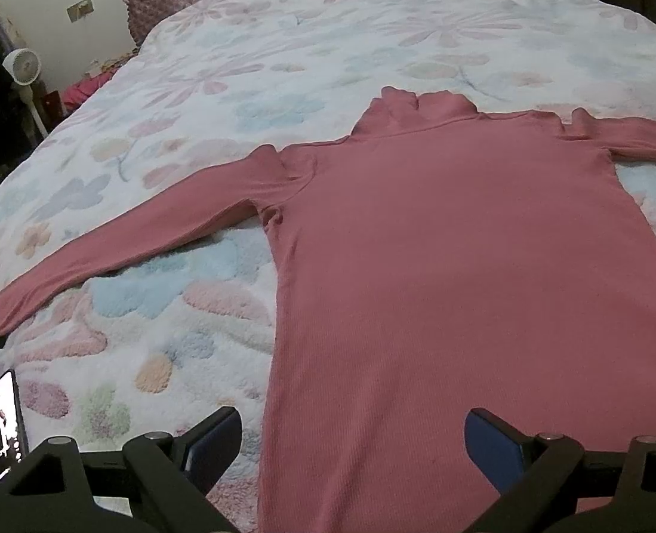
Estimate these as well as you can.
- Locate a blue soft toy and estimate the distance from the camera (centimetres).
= Not found.
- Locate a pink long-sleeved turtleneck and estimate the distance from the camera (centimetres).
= x=458, y=280, 33.5 cm
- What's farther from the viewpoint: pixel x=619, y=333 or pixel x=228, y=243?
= pixel x=228, y=243
